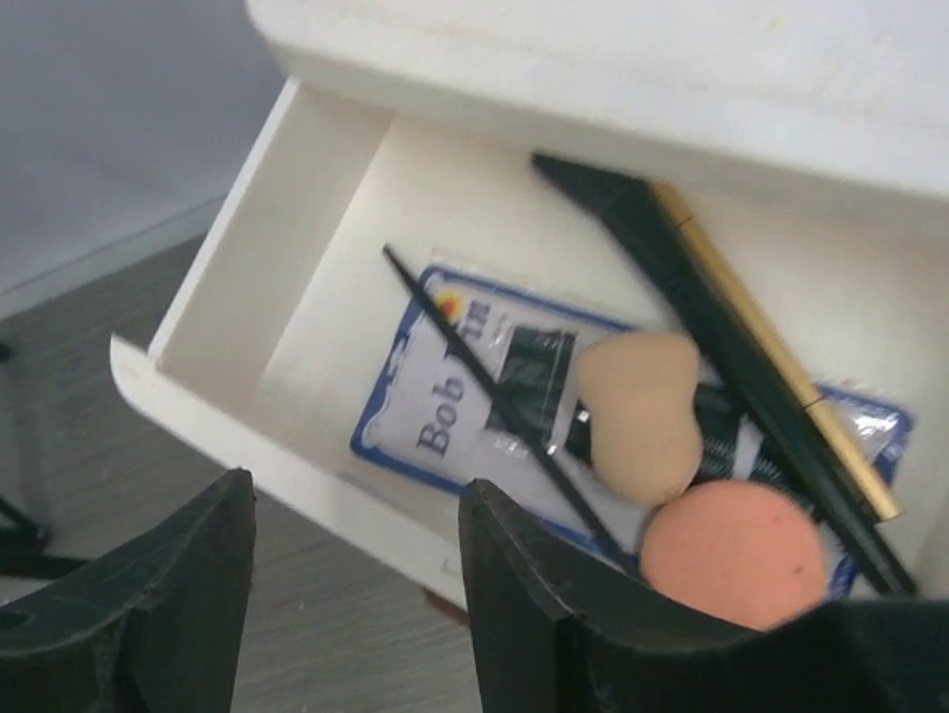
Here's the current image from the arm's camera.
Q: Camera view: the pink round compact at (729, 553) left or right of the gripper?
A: right
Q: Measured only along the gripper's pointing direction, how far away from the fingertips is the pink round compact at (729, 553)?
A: 2.3 cm
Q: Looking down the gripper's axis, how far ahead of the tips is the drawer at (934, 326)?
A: 8.2 cm
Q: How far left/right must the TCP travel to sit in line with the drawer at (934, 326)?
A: right by 18.4 cm
